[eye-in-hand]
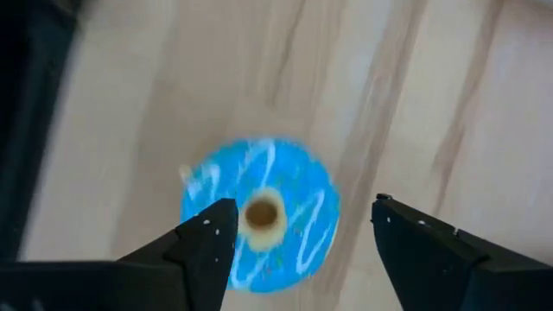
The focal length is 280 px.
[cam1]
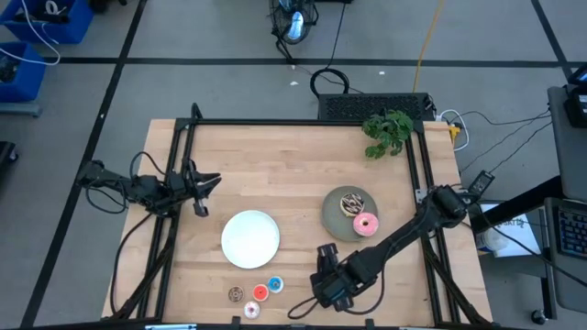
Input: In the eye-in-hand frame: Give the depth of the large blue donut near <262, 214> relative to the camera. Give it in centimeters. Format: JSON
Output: {"answer_cm": 14.6}
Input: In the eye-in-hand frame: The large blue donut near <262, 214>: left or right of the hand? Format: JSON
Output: {"answer": "left"}
